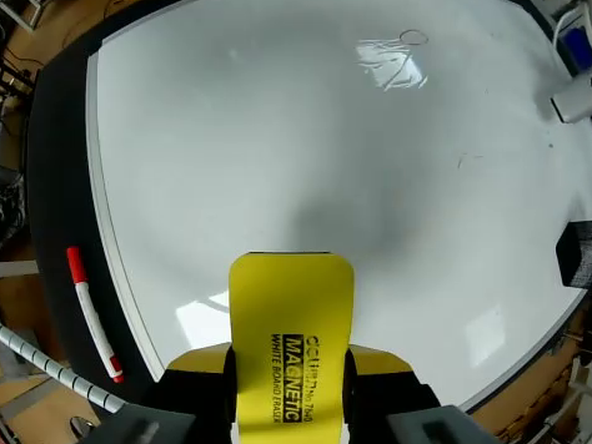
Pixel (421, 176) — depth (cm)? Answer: The camera is 21.5 centimeters from pixel (421, 176).
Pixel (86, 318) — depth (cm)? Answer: The camera is 18.4 centimeters from pixel (86, 318).
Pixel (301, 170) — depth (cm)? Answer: The camera is 21.1 centimeters from pixel (301, 170).
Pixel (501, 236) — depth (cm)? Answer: The camera is 21.5 centimeters from pixel (501, 236).
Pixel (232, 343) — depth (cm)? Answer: The camera is 8.9 centimeters from pixel (232, 343).
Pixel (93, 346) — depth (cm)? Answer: The camera is 19.1 centimeters from pixel (93, 346).
